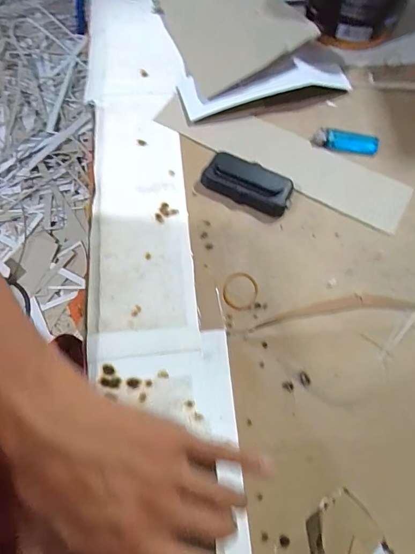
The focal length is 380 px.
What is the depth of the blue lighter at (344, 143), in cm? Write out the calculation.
Endpoints: (313, 136), (378, 148)
Physical size ~ 8.6 cm
Size in the image = sqrt((378 - 313)**2 + (148 - 136)**2) = 66 px
Distance from the camera = focal length * physical size / size in the image = 380 * 8.6 / 66 = 49.5 cm
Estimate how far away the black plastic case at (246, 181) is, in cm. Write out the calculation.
Endpoints: (205, 168), (289, 201)
Physical size ~ 10.7 cm
Size in the image = sqrt((289 - 205)**2 + (201 - 168)**2) = 90 px
Distance from the camera = focal length * physical size / size in the image = 380 * 10.7 / 90 = 45.2 cm
